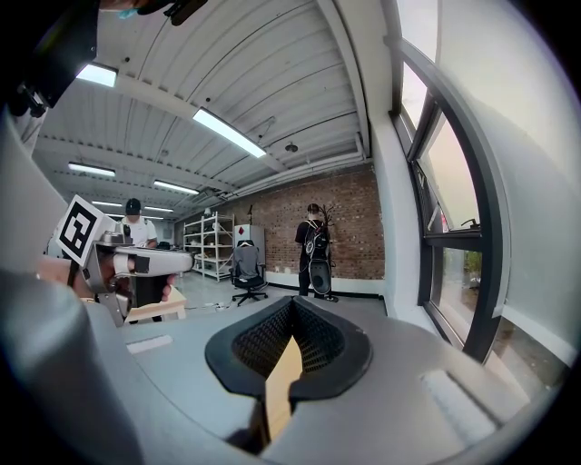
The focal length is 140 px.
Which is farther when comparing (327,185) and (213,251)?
(213,251)

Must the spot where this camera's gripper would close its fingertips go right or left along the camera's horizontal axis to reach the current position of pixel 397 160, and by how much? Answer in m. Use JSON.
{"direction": "right", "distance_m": 1.152}

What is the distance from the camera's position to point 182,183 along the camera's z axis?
3442 mm

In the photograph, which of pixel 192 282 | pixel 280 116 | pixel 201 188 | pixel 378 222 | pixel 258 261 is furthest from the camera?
pixel 201 188

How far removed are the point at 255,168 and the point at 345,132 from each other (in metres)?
2.203

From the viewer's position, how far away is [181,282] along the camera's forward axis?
3.135 metres

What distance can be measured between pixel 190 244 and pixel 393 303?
6357mm

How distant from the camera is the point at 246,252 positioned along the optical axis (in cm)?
254.7

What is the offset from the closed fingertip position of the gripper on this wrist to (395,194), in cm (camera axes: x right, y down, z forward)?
(107.4, -41.0, 108.3)

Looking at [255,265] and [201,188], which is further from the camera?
[201,188]

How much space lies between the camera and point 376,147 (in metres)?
1.543

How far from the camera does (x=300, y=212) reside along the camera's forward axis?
3057 millimetres

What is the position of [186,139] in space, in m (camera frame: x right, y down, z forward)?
(-1.865, -1.607, 1.823)

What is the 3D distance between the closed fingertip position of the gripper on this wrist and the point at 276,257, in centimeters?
330.2

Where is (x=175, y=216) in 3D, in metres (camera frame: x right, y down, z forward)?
(-5.246, -0.590, 5.128)

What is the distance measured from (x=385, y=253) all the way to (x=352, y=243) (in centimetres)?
61.4

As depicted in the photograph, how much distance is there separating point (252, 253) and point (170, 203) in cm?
517.5

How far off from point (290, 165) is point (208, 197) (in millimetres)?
3049

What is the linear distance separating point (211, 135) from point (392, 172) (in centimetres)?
273.6

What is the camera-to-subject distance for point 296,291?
288.1cm

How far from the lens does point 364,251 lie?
2335 millimetres

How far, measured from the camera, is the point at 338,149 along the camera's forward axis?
99.53 inches

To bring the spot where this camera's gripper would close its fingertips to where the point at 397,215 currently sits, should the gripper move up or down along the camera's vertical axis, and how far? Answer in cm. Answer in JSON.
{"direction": "up", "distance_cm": 19.3}

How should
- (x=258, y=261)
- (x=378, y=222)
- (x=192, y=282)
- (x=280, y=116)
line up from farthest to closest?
(x=192, y=282)
(x=258, y=261)
(x=378, y=222)
(x=280, y=116)

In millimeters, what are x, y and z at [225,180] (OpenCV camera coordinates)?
(-1938, -1456, 3692)

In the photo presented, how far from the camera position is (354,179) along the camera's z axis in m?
2.484
